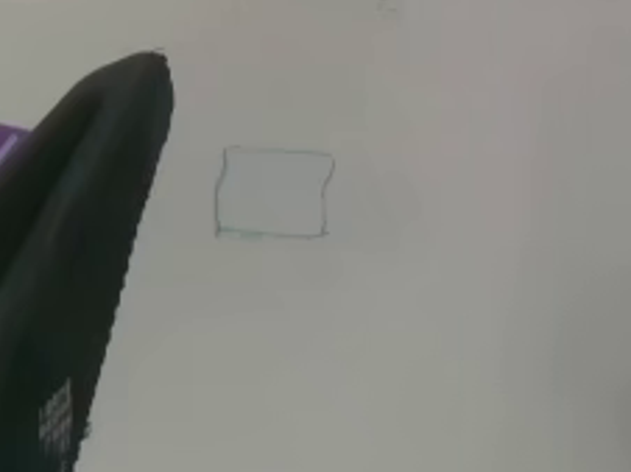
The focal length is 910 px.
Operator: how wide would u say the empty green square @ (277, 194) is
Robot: 2 inches
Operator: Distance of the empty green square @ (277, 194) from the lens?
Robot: 16 inches
